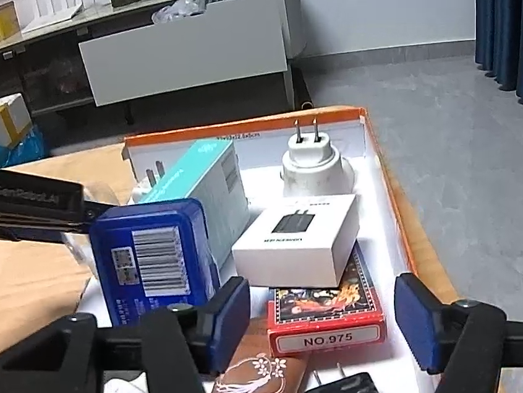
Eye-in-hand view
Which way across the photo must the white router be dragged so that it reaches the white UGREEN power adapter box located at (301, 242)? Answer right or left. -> right
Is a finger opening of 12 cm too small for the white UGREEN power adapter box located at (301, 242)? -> no
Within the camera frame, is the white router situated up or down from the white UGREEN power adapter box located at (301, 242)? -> up
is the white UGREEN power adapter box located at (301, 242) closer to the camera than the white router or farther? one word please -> closer
